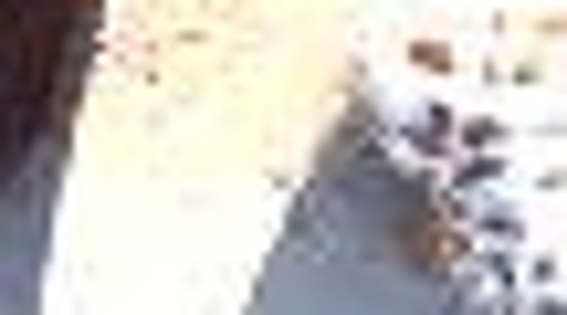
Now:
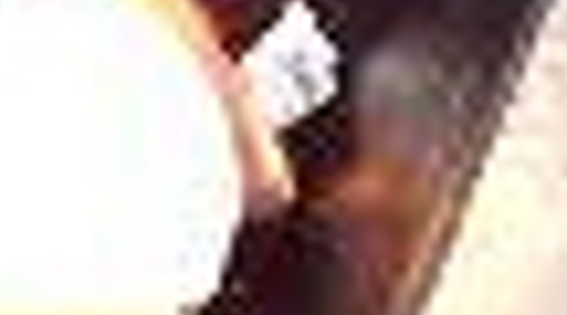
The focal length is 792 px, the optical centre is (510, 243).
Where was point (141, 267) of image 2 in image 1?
out of view
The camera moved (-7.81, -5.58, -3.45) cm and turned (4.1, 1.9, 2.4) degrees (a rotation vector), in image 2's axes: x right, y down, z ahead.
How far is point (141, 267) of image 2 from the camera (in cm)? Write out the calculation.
Same point in image 1: out of view, so can't triangulate
Estimated depth ≈ 17.6 cm
